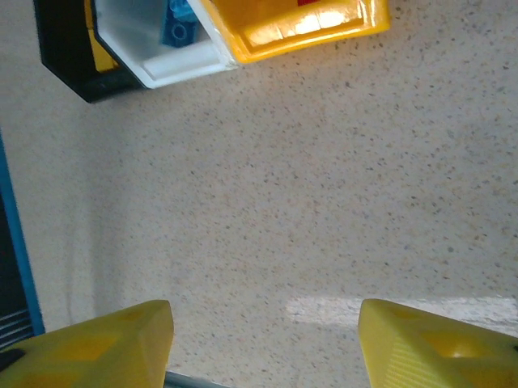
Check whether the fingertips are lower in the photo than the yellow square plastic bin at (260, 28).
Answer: Yes.
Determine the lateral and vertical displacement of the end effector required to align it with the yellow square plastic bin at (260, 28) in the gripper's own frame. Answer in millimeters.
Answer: Move 2 mm to the left and 81 mm up.
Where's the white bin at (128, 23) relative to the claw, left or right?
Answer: Left, no doubt.
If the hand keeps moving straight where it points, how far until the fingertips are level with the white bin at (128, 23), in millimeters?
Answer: 273 mm.
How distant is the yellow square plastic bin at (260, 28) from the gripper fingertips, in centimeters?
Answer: 21.3 cm in a straight line.
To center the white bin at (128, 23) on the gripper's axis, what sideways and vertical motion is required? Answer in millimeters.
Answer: To line the gripper up with the white bin at (128, 23) in its own frame, it should move 128 mm to the left and 88 mm up.
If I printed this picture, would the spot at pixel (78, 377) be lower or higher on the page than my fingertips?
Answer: The spot at pixel (78, 377) is lower in the picture.
